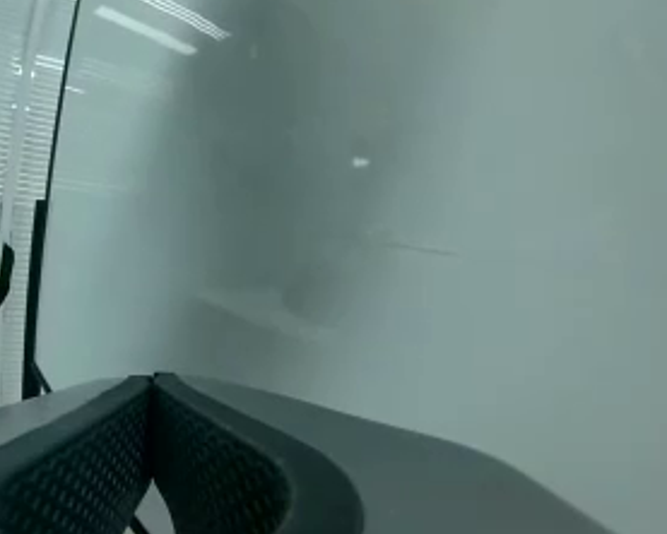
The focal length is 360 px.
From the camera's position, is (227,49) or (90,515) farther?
(227,49)

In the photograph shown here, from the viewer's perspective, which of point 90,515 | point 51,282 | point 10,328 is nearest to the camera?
point 90,515

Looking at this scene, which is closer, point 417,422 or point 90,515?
point 90,515

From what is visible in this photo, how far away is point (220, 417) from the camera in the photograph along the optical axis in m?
0.087

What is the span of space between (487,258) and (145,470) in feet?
0.521

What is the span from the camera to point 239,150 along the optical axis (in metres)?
0.250

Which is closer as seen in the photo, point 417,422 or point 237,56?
point 417,422

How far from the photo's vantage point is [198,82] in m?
0.269

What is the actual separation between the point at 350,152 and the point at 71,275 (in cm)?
43.8

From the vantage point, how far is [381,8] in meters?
0.185

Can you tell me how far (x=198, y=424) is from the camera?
88 millimetres

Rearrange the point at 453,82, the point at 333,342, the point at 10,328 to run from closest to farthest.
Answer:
1. the point at 453,82
2. the point at 333,342
3. the point at 10,328

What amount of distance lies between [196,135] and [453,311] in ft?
0.748

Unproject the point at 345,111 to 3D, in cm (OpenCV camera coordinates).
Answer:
(1.1, -8.7, 20.5)

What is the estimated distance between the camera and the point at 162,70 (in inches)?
11.69

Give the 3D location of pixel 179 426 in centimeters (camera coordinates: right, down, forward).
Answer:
(-3.8, 4.6, 9.3)

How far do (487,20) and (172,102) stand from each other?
0.858 ft

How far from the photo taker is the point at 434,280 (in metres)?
0.190

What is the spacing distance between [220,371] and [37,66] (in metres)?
0.916

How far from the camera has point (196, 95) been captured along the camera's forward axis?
0.889 ft

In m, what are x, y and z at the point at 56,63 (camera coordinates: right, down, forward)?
(-0.673, -0.519, 0.641)

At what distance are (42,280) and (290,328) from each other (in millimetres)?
525

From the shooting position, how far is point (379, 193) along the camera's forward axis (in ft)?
0.660
